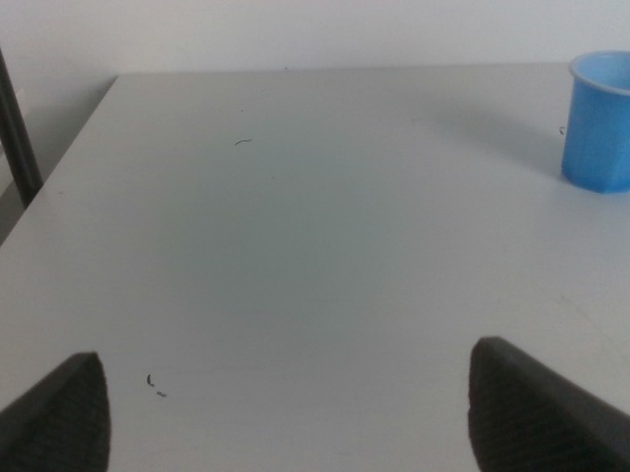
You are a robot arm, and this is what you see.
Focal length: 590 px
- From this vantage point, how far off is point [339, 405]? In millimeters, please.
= 270
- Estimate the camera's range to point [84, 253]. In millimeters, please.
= 368
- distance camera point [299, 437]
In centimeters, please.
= 25.6
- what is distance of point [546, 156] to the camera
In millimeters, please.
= 464
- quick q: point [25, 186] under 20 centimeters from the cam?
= No
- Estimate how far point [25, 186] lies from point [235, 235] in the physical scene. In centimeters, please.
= 17.8
